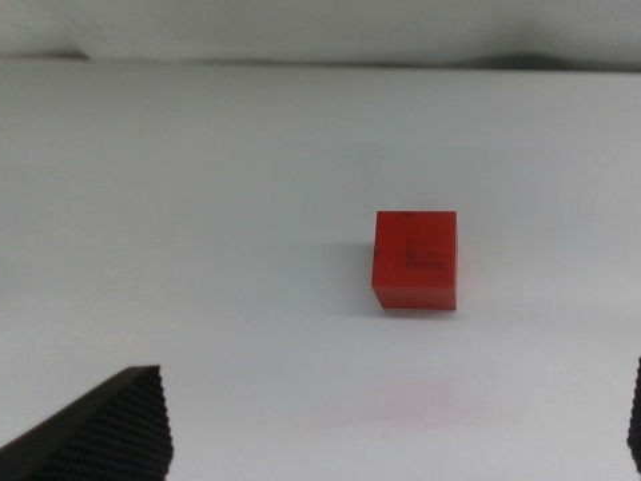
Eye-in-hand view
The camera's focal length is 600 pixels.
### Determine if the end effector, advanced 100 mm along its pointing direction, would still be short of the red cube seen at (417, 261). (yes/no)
yes

